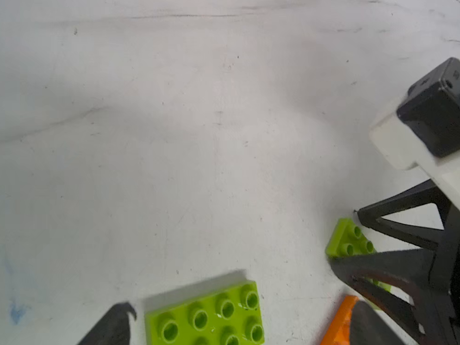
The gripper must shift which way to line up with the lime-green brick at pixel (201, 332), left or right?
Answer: left
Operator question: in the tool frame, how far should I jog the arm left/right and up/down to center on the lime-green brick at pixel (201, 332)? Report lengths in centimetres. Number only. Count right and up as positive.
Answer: [-1.1, -6.7]
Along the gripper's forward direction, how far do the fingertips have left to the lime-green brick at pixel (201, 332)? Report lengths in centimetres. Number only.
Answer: 3.8
